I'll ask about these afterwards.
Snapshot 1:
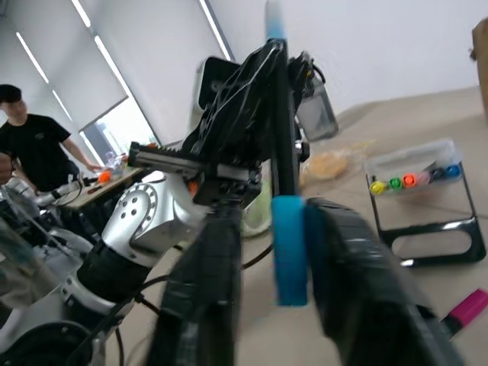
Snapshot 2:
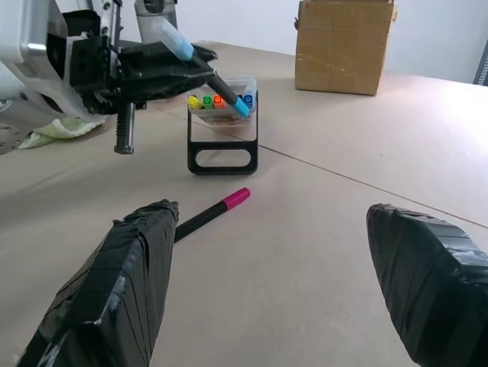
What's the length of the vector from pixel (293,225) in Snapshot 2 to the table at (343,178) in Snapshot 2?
8.9 cm
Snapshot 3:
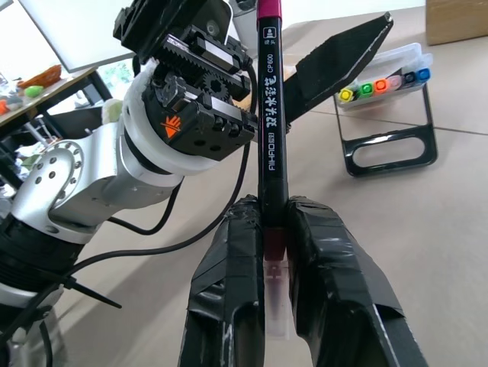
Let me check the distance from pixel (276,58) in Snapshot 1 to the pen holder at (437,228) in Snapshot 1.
24.1 cm
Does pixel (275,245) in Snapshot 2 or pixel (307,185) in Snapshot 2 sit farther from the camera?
pixel (307,185) in Snapshot 2
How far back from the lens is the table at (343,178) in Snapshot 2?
35.0 cm
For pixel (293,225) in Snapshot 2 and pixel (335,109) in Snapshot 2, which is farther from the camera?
pixel (335,109) in Snapshot 2
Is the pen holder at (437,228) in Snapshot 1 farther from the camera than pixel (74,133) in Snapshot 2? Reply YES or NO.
NO
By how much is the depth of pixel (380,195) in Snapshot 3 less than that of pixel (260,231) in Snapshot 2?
4.2 cm
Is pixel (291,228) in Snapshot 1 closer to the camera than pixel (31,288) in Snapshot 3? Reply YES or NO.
YES
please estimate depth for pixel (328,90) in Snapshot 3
14.8 cm
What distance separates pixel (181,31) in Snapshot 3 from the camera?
13.2 cm
